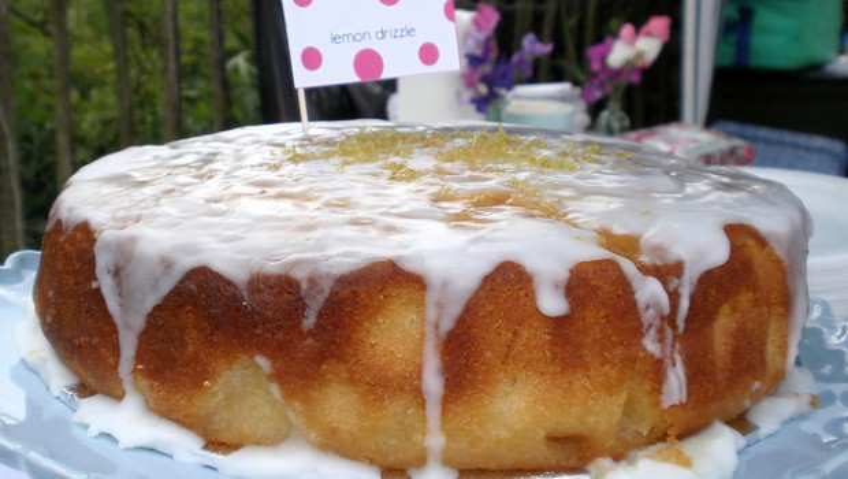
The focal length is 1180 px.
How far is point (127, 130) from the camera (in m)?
1.046
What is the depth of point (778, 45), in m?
1.702
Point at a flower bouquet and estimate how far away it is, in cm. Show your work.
Location: (623, 67)
Opposite edges: (595, 129), (651, 17)
Size in the image = √((651 − 595)² + (129 − 17)²) = 125 px
Real size ≈ 13.0 cm
Distance = focal length × real size / size in the image = 1180 × 13.0 / 125 = 122.7 cm
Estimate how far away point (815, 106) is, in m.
1.742
